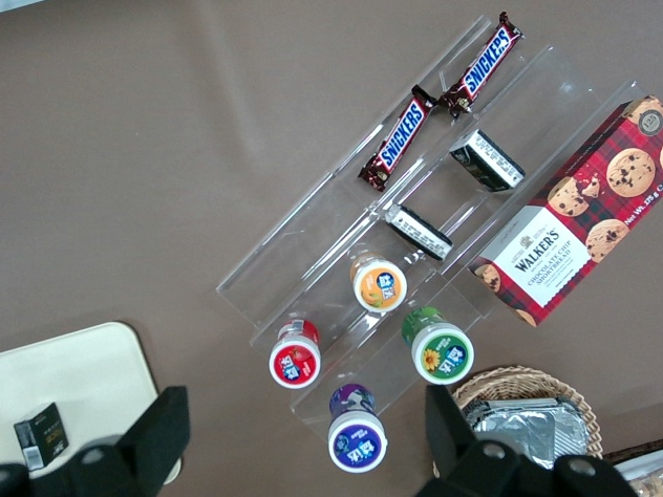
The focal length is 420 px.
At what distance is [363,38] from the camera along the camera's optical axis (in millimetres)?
549

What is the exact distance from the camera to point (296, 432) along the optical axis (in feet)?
2.009

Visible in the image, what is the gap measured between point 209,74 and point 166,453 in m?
0.528

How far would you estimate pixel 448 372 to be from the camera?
1.262 feet

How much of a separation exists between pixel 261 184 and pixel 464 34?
335 millimetres

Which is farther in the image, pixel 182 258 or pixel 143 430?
pixel 182 258

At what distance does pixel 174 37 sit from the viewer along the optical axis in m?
0.543

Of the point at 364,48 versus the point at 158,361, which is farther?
the point at 158,361

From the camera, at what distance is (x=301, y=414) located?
23.09 inches

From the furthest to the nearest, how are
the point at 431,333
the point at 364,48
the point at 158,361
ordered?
1. the point at 158,361
2. the point at 364,48
3. the point at 431,333

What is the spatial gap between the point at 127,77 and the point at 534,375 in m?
0.674

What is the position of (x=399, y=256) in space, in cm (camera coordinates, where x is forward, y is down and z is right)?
(57.7, 1.1, 9.4)

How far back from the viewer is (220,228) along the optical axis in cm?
57.4

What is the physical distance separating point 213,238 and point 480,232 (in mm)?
364

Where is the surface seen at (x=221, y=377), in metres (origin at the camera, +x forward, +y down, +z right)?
(0.601, 0.186, -0.157)

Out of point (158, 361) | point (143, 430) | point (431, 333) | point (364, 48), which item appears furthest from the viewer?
point (158, 361)

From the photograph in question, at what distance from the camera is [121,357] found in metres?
0.592

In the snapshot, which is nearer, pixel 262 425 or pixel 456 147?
pixel 456 147

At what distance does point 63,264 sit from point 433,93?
548mm

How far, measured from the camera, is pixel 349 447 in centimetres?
40.9

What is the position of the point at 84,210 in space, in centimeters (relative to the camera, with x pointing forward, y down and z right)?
(56.3, -5.1, -32.9)

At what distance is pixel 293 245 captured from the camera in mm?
576

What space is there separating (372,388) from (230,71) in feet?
1.559
